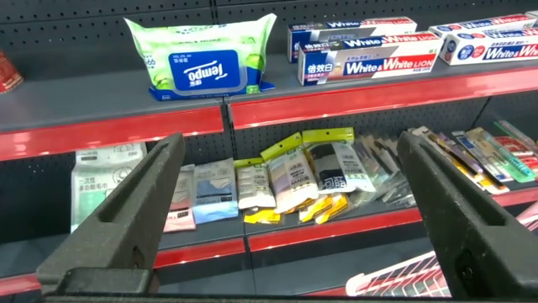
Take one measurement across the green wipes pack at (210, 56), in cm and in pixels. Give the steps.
Real size ≈ 17.0 cm
Edges: (143, 59), (264, 55)
Apparent size = √((264 − 143)² + (59 − 55)²) = 121 px
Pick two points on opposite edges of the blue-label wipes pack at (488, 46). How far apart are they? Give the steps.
Real size ≈ 5.2 cm
Edges: (487, 31), (490, 61)
Apparent size = √((490 − 487)² + (61 − 31)²) = 30 px
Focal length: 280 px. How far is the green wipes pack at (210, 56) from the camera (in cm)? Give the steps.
Depth = focal length × real size ÷ apparent size = 280 × 17.0 ÷ 121 = 39.3 cm
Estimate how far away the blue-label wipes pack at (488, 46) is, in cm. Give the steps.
Depth = focal length × real size ÷ apparent size = 280 × 5.2 ÷ 30 = 48.5 cm
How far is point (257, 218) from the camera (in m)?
0.750
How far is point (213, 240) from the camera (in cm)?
71.9
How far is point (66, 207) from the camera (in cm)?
80.3
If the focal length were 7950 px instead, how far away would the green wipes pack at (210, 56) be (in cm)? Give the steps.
Depth = focal length × real size ÷ apparent size = 7950 × 17.0 ÷ 121 = 1116.9 cm
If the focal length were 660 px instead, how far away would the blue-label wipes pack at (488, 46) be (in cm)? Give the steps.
Depth = focal length × real size ÷ apparent size = 660 × 5.2 ÷ 30 = 114.4 cm
